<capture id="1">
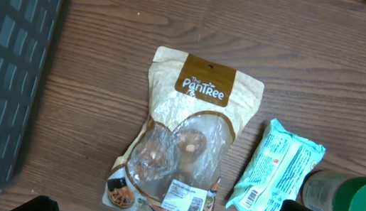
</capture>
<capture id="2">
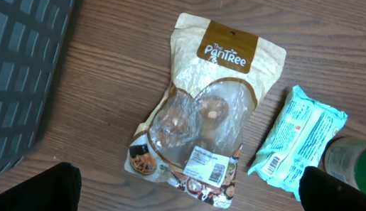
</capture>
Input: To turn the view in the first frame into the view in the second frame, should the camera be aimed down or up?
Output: down
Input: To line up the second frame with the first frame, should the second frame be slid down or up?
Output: down
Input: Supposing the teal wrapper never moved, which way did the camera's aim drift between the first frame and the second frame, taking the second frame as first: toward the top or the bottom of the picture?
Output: the top
